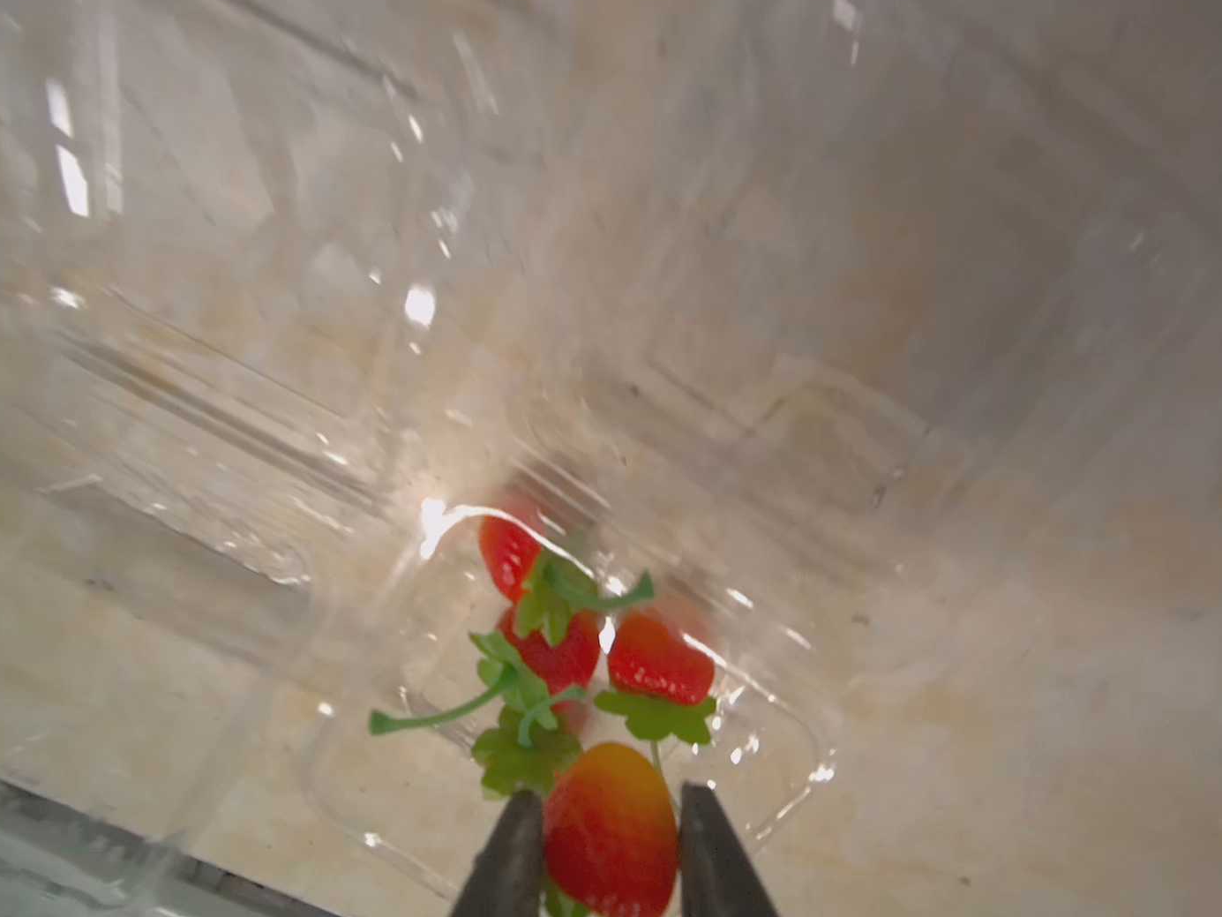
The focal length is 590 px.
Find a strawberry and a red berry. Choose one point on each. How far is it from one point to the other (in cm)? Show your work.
Strawberry: at (657, 667), depth ~ 13.5 cm
Red berry: at (564, 664), depth ~ 14.0 cm
Offset in the image plane ~ 2.2 cm
Depth offset = 14.0 - 13.5 = 0.5 cm
Straight-line distance = sqrt(offset in the image plane**2 + depth offset**2) = sqrt(2.2**2 + 0.5**2) = 2.3 cm
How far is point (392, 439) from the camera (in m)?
0.149
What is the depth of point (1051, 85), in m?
0.109
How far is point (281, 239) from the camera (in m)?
0.138
